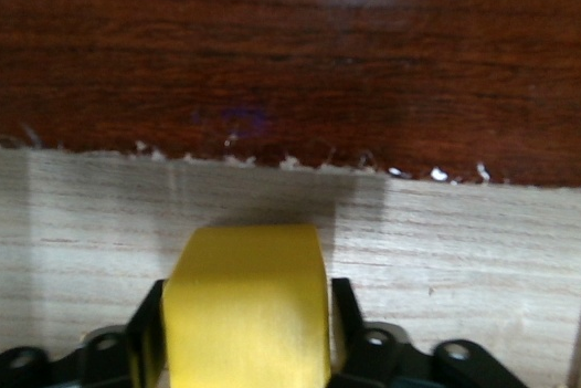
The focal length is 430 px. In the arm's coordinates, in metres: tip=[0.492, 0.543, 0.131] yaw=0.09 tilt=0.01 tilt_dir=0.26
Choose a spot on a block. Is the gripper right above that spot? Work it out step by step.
Block: at (245, 317)
Spot straight below the gripper: (252, 297)
Gap right in the picture ≈ 0.000 m
Gap up in the picture ≈ 0.012 m (measured in the arm's xy plane; from this camera angle, the point appears below the landing spot)
Picture right, in the arm's axes = (cos(yaw), sin(yaw)) = (cos(0.09), sin(0.09)) = (0.996, 0.090)
Picture up, in the arm's axes = (-sin(yaw), cos(yaw)) = (-0.090, 0.996)
Move = gap right × picture right + gap up × picture up = 0.000 × (0.996, 0.090) + 0.012 × (-0.090, 0.996) = (-0.001, 0.012) m
New position = tip + move = (0.492, 0.543) + (-0.001, 0.012) = (0.491, 0.555) m
Distance to move = √((-0.001)² + 0.012²) = 0.012 m
Lined up (within 0.02 m)? 0.012 < 0.02, so yes
